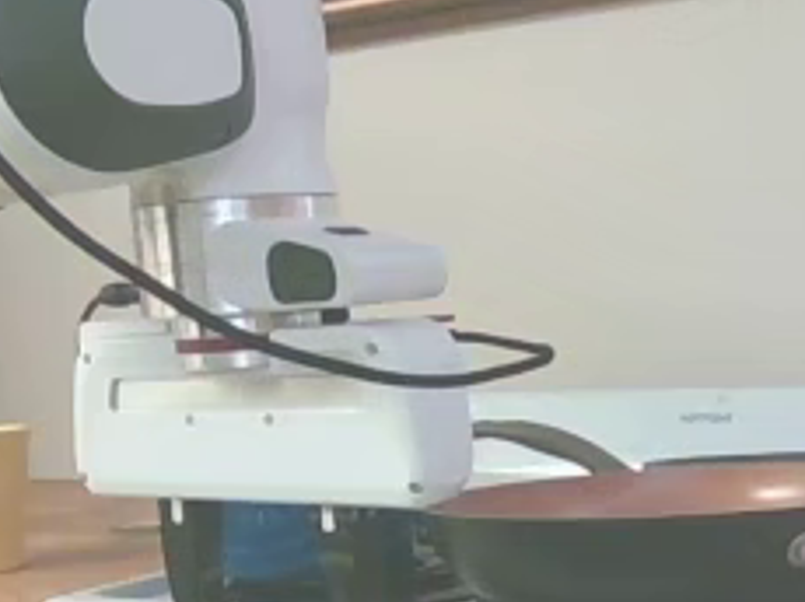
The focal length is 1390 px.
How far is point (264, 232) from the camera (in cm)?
53.6
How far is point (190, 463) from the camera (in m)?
0.60
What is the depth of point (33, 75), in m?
0.46
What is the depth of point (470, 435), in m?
0.55
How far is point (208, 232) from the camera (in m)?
0.54
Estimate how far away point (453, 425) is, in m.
0.54
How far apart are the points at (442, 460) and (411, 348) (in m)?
0.04
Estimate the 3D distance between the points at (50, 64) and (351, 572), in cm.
22.6
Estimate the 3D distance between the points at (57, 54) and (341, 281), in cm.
12.7
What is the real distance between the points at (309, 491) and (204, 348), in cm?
7.3
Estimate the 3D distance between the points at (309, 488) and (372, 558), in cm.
4.0
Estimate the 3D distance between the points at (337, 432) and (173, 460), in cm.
9.4
